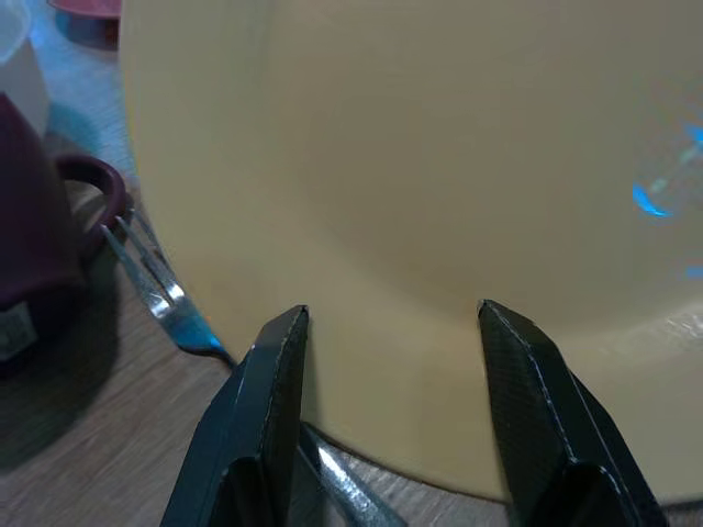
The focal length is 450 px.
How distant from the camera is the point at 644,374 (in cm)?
10.3

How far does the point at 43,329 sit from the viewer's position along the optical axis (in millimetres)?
130

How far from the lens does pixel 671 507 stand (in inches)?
3.66

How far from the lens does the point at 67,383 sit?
12.5 cm

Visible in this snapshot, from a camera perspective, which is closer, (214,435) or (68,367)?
(214,435)

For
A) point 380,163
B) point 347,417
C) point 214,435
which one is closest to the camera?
point 214,435

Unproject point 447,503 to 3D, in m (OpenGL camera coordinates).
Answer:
(0.020, -0.053, -0.098)

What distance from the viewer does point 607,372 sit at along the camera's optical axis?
104mm

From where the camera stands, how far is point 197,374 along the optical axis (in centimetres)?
12.4

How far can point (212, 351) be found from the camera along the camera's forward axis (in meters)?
0.127

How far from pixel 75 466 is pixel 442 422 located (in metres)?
0.091

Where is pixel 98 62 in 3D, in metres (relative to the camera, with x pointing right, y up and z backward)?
(-0.131, 0.101, -0.228)

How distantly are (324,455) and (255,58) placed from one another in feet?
0.351

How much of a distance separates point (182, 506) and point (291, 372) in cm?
2.9

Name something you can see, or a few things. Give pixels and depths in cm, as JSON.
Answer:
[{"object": "fork", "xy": [153, 283], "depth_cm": 14.0}]

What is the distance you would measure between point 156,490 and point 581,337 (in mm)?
108

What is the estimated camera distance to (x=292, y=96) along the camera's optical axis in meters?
0.125

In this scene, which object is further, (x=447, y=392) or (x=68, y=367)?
(x=68, y=367)
